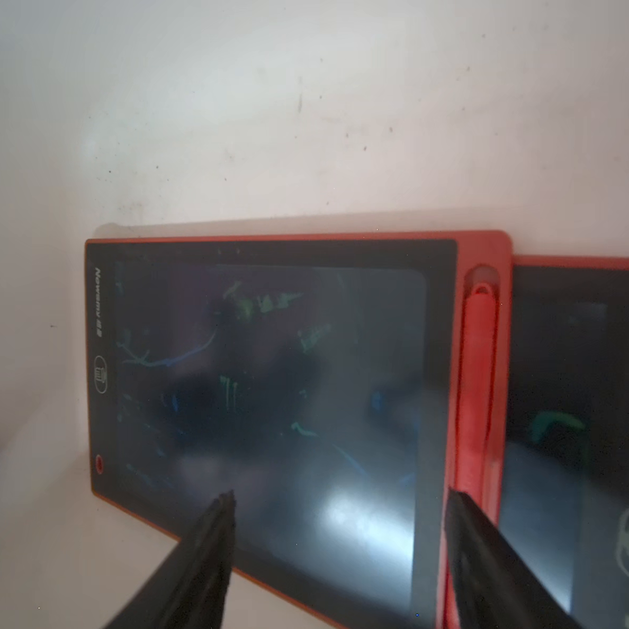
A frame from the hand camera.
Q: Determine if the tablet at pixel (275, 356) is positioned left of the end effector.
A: yes
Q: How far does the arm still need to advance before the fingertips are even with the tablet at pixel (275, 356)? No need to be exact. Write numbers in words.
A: sixty-four millimetres
